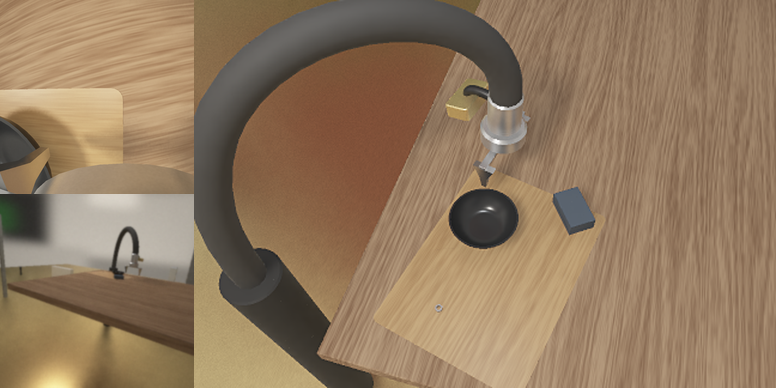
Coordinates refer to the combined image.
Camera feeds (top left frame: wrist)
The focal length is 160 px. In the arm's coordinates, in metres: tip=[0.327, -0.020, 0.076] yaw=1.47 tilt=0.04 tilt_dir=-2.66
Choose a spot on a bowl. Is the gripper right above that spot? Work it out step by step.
Bowl: at (0, 146)
Where the gripper would land: (126, 138)
Error right in the image ≈ -0.132 m
Error up in the image ≈ -0.017 m
Image right, in the arm's axes = (cos(yaw), sin(yaw)) = (cos(1.47), sin(1.47)) = (0.101, 0.995)
Image up, in the arm's axes = (-sin(yaw), cos(yaw)) = (-0.995, 0.101)
Move = error right × image right + error up × image up = -0.132 × (0.101, 0.995) + (-0.017) × (-0.995, 0.101) = (0.004, -0.133) m
New position = tip + move = (0.327, -0.020) + (0.004, -0.133) = (0.331, -0.153) m
Length of the move = √(0.004² + (-0.133)²) = 0.133 m
Lined up (within 0.02 m)? 0.133 ≥ 0.02, so no
